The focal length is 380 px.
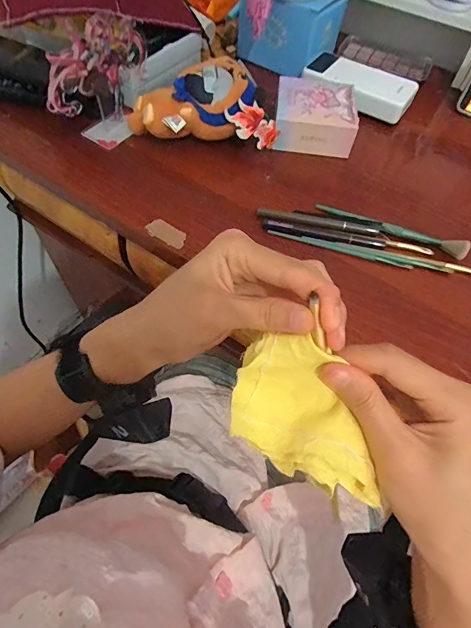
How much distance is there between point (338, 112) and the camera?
0.44 m

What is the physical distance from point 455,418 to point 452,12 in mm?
612

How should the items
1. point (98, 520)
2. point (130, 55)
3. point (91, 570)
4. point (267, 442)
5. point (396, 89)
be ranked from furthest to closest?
point (396, 89)
point (130, 55)
point (98, 520)
point (91, 570)
point (267, 442)

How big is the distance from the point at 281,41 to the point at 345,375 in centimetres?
51.3

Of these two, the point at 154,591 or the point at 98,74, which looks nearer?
the point at 154,591

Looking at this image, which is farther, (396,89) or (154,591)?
(396,89)

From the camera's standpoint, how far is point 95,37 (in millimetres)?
371

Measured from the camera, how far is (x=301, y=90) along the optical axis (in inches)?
18.08

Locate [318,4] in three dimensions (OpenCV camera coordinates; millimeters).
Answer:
(105, -388, 473)

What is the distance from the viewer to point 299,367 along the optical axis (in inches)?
7.71

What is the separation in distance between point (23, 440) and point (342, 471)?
0.28 metres

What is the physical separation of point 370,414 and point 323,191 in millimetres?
368

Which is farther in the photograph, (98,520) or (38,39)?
(38,39)

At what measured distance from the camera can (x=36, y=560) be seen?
22.9cm

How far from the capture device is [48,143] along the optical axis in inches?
17.08

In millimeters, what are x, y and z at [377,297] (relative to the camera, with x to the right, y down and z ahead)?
(135, -16, 357)

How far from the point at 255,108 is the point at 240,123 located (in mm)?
23

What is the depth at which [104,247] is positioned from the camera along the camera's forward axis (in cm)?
51.5

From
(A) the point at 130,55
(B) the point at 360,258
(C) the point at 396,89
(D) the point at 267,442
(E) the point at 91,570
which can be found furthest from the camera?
(C) the point at 396,89

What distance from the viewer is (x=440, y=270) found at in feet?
1.23

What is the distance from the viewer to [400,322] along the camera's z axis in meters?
0.34

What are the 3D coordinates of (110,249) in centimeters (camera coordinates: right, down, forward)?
(-17.0, -8.8, 51.1)

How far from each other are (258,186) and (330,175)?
98 millimetres
